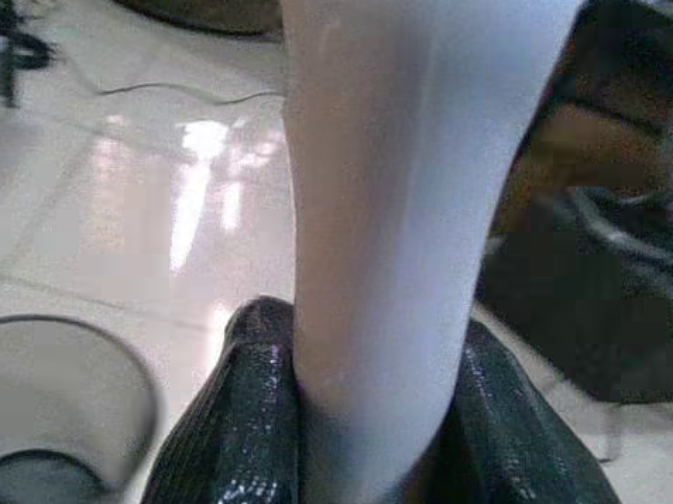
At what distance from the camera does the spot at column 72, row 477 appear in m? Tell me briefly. That's 0.686 meters.
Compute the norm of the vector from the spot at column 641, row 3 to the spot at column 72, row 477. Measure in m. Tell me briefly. It comes to 1.203 meters.
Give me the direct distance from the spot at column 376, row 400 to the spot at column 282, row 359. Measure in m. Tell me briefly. Around 0.013 meters.
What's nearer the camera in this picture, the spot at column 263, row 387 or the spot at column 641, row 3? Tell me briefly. That would be the spot at column 263, row 387.
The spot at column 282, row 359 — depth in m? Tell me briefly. It's roughly 0.069 meters from the lens.
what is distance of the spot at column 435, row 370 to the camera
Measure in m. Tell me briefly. Somewhere near 0.063 meters.
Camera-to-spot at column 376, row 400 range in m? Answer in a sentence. The camera is 0.062 meters from the spot at column 376, row 400.
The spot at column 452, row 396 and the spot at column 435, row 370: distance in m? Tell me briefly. About 0.007 meters, straight-line.
